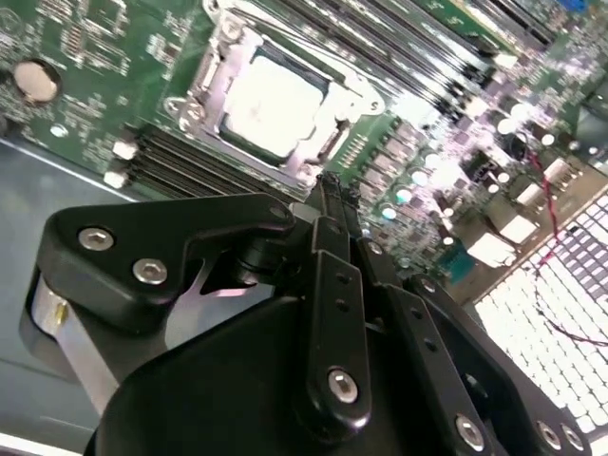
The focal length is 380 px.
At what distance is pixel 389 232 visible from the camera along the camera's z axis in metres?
0.25

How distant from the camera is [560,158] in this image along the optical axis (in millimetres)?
204

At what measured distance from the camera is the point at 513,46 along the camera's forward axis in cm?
18.4

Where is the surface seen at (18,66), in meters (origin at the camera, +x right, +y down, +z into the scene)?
(-0.144, -0.081, 0.189)

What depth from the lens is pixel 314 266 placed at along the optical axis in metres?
0.09

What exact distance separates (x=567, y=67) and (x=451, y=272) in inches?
5.30

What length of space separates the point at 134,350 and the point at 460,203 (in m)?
0.21

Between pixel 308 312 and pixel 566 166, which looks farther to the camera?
pixel 566 166

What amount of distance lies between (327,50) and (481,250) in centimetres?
14.1

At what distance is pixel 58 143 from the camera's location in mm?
218

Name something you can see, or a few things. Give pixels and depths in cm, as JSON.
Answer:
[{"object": "cpu cover", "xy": [353, 94], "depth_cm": 19.5}]

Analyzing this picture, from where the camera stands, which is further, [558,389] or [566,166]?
[566,166]

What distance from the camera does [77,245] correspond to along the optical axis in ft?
0.22

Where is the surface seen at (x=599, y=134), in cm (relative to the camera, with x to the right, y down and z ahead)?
(15.6, -4.8, 19.5)

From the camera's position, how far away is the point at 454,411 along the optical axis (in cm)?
6.7

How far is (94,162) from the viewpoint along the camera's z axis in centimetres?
22.4

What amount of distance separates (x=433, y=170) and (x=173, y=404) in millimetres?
202

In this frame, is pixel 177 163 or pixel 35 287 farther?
pixel 177 163
